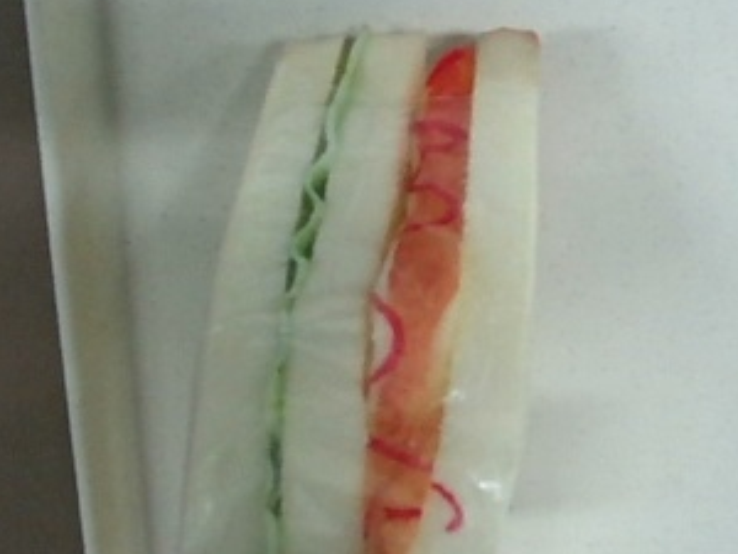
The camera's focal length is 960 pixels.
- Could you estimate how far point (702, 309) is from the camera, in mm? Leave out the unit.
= 210
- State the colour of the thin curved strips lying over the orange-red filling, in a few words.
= Pinkish red
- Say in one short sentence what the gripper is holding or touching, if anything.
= No gripper is visible, and nothing appears to be held.
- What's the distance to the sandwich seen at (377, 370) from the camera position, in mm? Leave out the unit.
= 135
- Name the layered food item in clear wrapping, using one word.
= Sandwich
